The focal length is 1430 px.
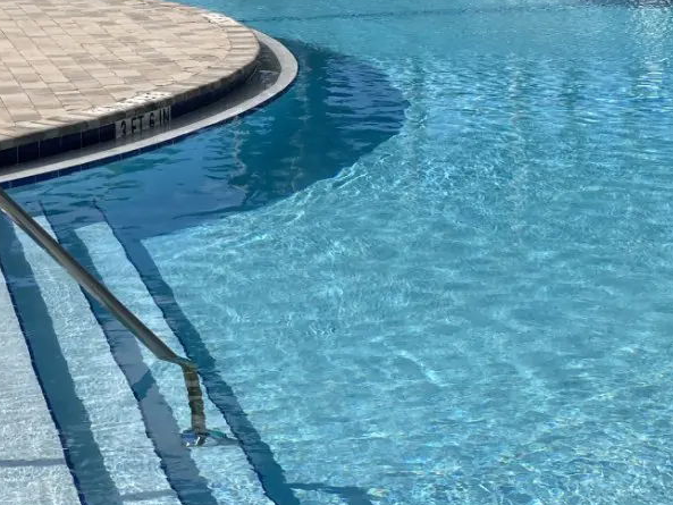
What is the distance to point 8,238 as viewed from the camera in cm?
635

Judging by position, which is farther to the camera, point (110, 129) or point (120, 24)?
point (120, 24)

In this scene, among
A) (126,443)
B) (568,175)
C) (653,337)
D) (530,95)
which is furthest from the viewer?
(530,95)

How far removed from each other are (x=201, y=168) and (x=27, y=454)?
3.63 metres

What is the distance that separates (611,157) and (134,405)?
13.5 feet

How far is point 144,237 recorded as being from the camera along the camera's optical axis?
6.46 metres

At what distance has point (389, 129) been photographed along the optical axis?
8.64 meters

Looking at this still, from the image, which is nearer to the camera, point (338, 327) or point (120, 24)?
point (338, 327)

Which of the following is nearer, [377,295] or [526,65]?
[377,295]

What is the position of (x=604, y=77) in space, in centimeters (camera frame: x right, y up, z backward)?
(193, 126, -1025)

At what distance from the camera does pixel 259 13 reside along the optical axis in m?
13.6

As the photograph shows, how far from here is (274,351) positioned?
5.14m

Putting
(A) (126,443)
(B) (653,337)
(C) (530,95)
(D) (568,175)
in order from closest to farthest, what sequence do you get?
(A) (126,443), (B) (653,337), (D) (568,175), (C) (530,95)

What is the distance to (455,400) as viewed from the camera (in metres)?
4.72

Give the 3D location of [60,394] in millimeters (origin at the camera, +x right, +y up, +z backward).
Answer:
(-892, -457, -4675)

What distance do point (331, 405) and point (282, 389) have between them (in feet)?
0.68

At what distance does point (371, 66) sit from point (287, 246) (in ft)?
15.6

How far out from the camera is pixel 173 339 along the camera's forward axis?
17.1 feet

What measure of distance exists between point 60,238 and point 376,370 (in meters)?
2.03

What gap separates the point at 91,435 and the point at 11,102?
4.07m

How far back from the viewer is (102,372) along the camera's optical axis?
4.85 metres

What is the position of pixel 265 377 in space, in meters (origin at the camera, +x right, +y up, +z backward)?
(-0.24, -0.42, -4.90)

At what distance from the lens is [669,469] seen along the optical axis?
4.23 metres
